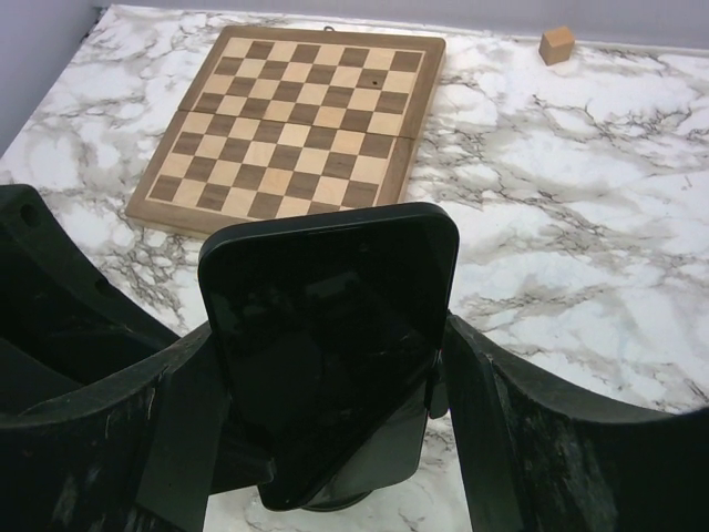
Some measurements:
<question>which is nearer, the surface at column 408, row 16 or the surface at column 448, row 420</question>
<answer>The surface at column 448, row 420</answer>
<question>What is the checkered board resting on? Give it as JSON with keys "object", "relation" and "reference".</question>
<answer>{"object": "checkered board", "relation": "on", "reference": "marble-patterned surface"}</answer>
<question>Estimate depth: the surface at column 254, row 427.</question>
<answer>15.4 cm</answer>
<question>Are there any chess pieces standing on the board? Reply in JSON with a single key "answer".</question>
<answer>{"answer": "no"}</answer>
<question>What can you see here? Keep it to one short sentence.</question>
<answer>A checkered wooden board, a small wooden block and a glossy black slab-like object are on or over a marble-patterned surface.</answer>
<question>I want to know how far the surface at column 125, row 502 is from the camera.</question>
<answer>7.7 cm</answer>
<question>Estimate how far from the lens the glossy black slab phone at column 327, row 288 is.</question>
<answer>12.2 cm</answer>
